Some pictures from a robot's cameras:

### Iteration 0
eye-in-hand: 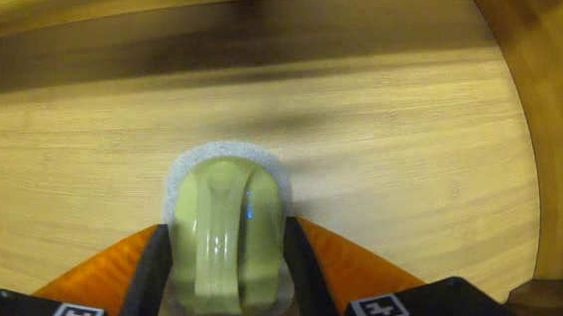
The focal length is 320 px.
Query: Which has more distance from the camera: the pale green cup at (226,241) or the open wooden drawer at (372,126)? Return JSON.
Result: {"answer": "open wooden drawer"}

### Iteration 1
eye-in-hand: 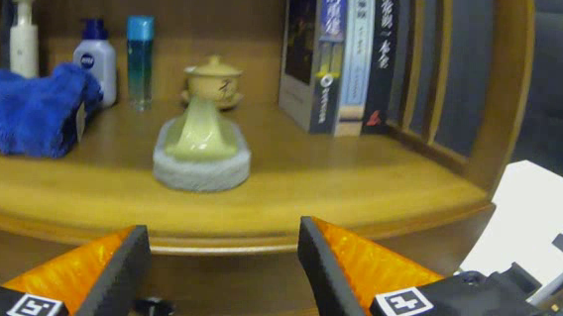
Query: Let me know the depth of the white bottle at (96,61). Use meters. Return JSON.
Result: {"answer_m": 0.372}
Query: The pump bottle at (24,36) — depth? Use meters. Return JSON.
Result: {"answer_m": 0.319}
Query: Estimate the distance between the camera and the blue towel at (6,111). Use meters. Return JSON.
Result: {"answer_m": 0.197}
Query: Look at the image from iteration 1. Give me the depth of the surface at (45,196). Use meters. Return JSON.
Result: {"answer_m": 0.184}
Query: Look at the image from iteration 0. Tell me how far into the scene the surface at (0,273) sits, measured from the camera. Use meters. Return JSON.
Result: {"answer_m": 0.174}
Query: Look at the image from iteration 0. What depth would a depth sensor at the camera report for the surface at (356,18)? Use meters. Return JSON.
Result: {"answer_m": 0.239}
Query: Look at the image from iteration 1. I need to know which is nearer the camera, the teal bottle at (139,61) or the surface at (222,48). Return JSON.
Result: {"answer": "teal bottle at (139,61)"}
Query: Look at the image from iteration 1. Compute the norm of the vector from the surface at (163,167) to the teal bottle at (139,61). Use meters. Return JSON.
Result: {"answer_m": 0.251}
